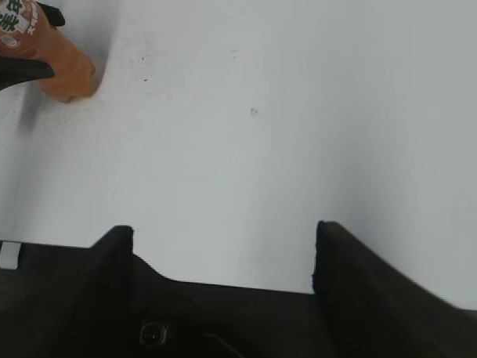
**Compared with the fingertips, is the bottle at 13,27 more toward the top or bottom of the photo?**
Top.

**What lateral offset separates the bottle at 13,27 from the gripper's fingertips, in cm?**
Left 16.7cm.

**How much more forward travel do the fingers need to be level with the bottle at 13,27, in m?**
Approx. 0.240m.

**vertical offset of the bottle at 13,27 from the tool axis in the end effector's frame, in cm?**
Up 5.1cm.

